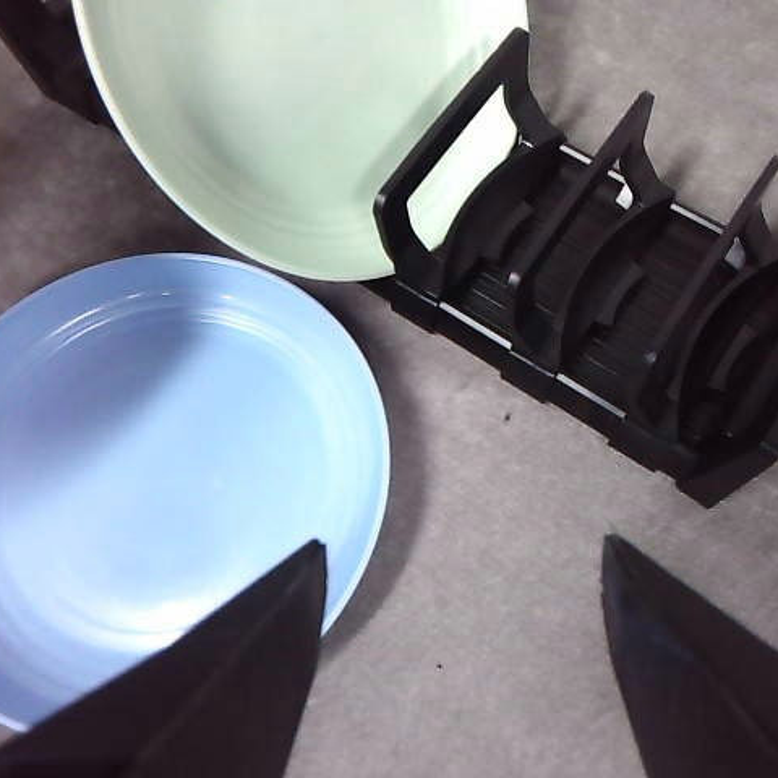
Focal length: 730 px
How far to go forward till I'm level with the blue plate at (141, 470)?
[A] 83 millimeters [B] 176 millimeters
B
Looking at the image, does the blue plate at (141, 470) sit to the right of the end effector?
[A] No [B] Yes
A
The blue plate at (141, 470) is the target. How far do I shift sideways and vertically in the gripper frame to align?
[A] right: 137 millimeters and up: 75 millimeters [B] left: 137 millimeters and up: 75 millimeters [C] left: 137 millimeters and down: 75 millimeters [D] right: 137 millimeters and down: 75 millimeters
C
